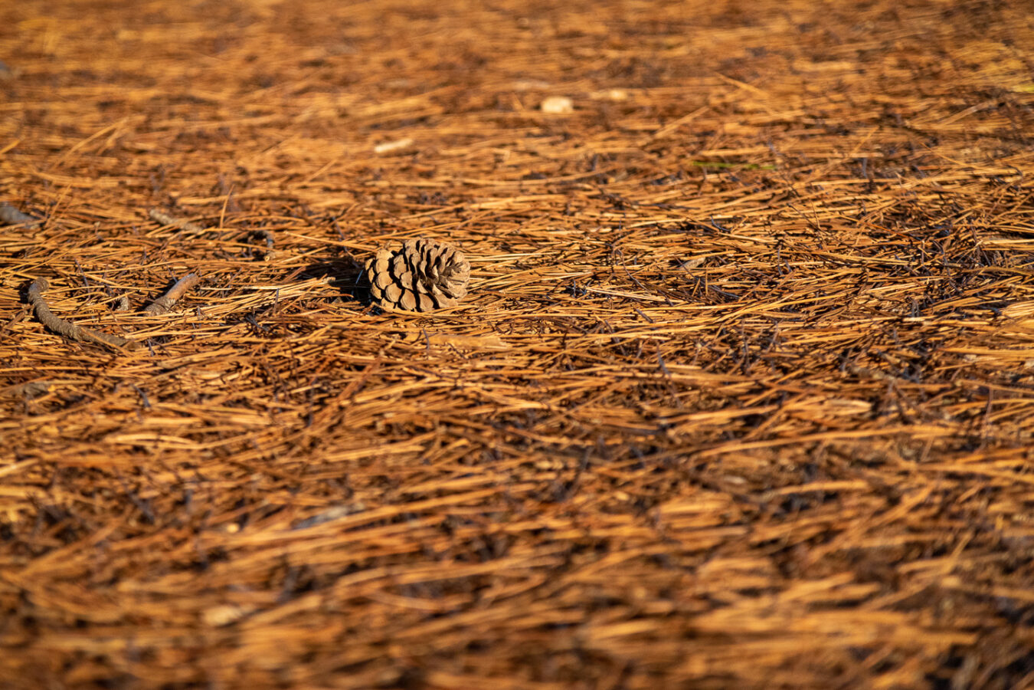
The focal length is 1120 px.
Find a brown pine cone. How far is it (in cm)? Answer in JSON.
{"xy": [418, 276], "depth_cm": 74.7}
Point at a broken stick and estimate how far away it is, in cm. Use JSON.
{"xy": [70, 326], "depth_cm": 73.3}
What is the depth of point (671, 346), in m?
0.715
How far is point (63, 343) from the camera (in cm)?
73.0
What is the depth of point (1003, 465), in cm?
62.1
